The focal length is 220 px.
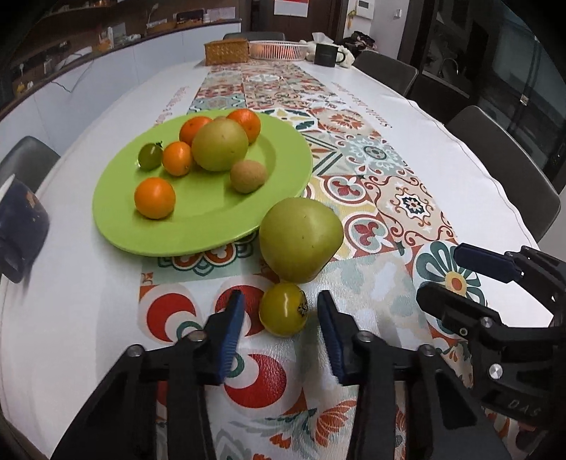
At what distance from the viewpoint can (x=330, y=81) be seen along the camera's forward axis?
0.450m

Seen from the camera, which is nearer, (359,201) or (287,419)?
(287,419)

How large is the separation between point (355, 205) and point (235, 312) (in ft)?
0.451

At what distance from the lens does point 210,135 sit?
0.154 m

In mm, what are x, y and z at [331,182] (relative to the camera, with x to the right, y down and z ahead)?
(48, -55, 195)

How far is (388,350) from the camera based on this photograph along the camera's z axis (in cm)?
6.5

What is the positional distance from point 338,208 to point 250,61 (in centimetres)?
77.1

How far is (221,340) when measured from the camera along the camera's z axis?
0.077 meters

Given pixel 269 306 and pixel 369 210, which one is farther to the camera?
pixel 369 210

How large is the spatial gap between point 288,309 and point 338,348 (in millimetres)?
35

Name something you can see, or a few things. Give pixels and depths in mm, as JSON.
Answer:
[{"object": "big green apple", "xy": [300, 239], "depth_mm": 107}, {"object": "green plate", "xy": [117, 212], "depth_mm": 143}]

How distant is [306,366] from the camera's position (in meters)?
0.108

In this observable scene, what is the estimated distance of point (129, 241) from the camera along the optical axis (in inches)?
4.86

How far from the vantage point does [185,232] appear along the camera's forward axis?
0.135 meters

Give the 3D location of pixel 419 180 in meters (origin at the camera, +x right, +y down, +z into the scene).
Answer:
(0.166, -0.072, 0.216)

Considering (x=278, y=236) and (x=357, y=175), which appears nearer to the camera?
(x=278, y=236)

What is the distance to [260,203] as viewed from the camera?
15.2 cm

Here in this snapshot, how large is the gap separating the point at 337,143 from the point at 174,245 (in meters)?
0.215
